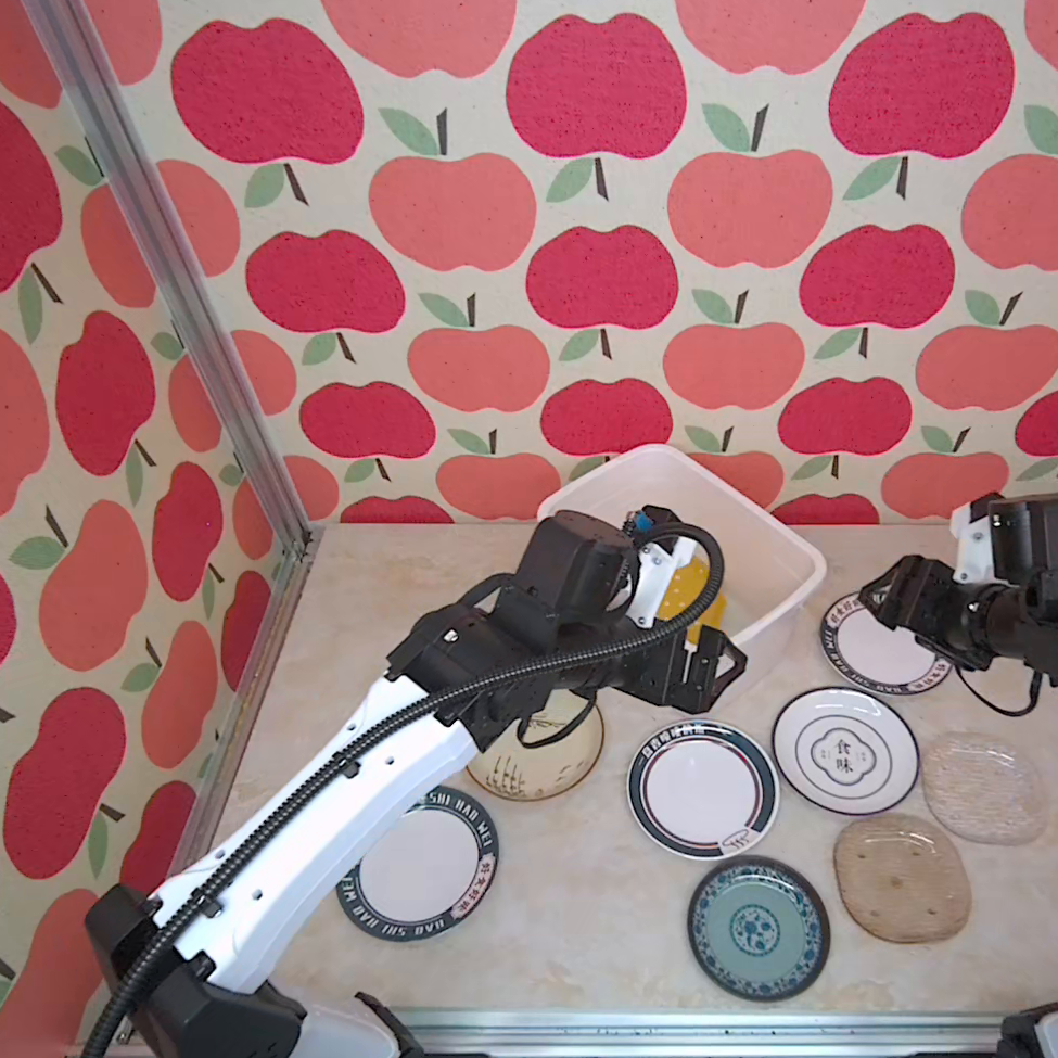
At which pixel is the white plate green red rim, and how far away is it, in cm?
(701, 789), 95.5 cm
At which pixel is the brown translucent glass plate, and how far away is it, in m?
(906, 879), 0.889 m
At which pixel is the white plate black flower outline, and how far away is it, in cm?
(850, 751), 98.7 cm
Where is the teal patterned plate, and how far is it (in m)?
(760, 929), 0.853 m
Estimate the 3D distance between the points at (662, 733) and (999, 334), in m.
0.670
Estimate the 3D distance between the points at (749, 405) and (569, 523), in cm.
65.4
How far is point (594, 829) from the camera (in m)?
0.935
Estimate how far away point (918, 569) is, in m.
0.691
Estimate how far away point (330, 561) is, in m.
1.212
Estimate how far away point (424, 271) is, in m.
0.959
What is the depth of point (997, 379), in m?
1.074
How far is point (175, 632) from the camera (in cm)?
95.6
